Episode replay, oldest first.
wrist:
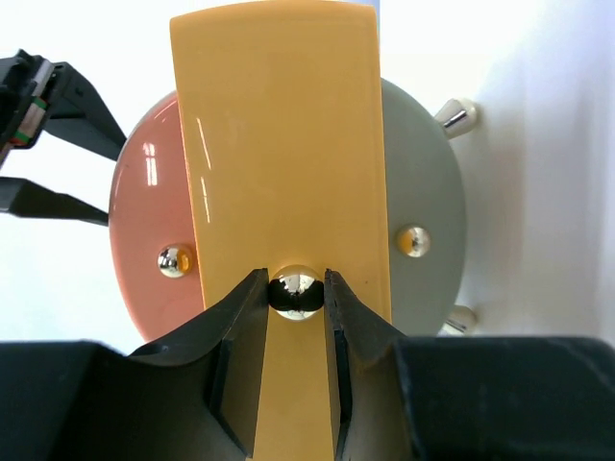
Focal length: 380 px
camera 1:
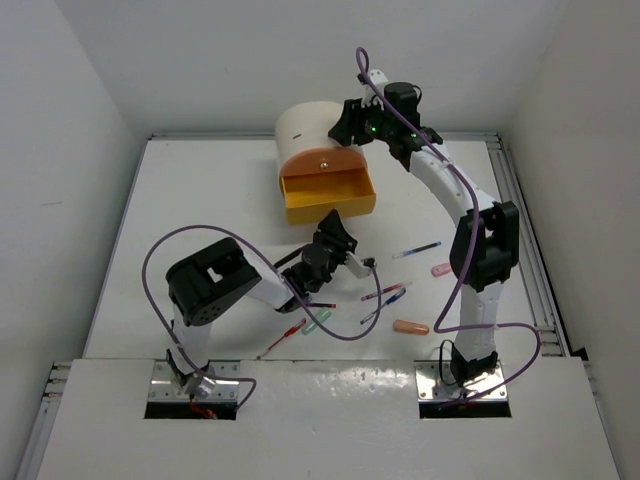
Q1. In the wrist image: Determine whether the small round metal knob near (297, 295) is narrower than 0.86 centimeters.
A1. no

